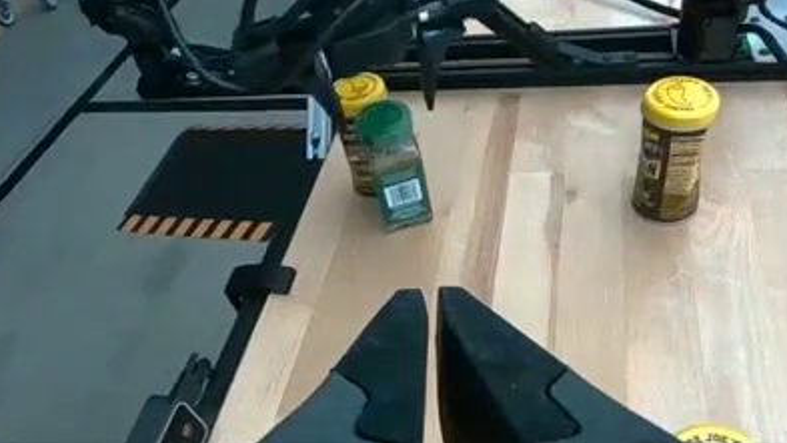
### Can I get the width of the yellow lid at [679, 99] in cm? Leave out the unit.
4.9

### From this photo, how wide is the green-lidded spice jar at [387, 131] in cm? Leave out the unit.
4.1

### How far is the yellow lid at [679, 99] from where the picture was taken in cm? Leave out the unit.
44.3

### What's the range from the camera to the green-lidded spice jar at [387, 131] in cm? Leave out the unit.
49.2

